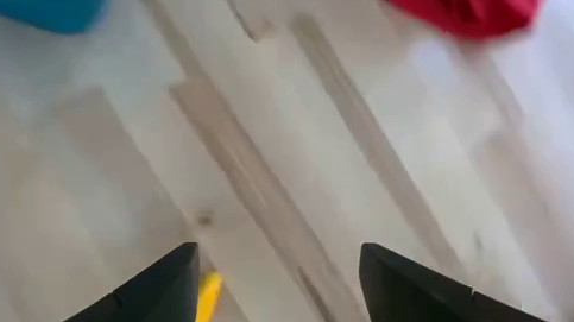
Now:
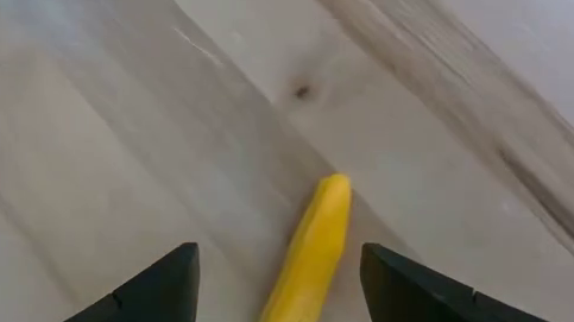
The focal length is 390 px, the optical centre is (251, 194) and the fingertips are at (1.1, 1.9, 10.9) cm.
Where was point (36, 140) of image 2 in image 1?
[27, 217]
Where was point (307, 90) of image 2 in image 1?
[208, 221]
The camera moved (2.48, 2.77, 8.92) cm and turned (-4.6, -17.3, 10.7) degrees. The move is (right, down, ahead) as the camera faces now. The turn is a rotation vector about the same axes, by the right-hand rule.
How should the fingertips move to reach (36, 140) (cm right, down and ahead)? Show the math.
Match in image 1: (27, 217)
Lens distortion: small
Corrected for the turn = (27, 217) rotated by (4.6, 17.3, -10.7) degrees = (168, 211)
Shift in x = 168 − 36 = 132 px
Pixels from centre = 168 − 251 = -83 px
Depth = (focal length × move right − pixels from centre × move ahead) ÷ shift = (390 × 2.48 − (-83) × 8.92) ÷ 132 = (967.2 − (-740.36)) ÷ 132 = 1707.56 ÷ 132 = 12.9 cm
Right of the camera = (x − centre x) × depth ÷ focal length = (36 − 251) × 12.9 ÷ 390 = -7.1 cm
Down from the camera = (y − centre y) × depth ÷ focal length = (140 − 194) × 12.9 ÷ 390 = -1.8 cm
Offset = (right, down, depth) − fingertips = (-7.1, -1.8, 12.9) − (1.1, 1.9, 10.9) = (-8.2, -3.7, 2.0) cm
Between the fingers? no
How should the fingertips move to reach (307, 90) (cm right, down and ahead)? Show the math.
Match in image 1: (208, 221)
Lens distortion: small
Corrected for the turn = (208, 221) rotated by (4.6, 17.3, -10.7) degrees = (329, 186)
Shift in y = 186 − 90 = 96 px
Pixels from centre = 186 − 194 = -8 px
Depth = (focal length × move down − pixels from centre × move ahead) ÷ shift = (390 × 2.77 − (-8) × 8.92) ÷ 96 = (1080.3 − (-71.36)) ÷ 96 = 1151.66 ÷ 96 = 12.0 cm
Right of the camera = (x − centre x) × depth ÷ focal length = (307 − 251) × 12.0 ÷ 390 = 1.7 cm
Down from the camera = (y − centre y) × depth ÷ focal length = (90 − 194) × 12.0 ÷ 390 = -3.2 cm
Offset = (right, down, depth) − fingertips = (1.7, -3.2, 12.0) − (1.1, 1.9, 10.9) = (0.6, -5.1, 1.1) cm
Between the fingers? no
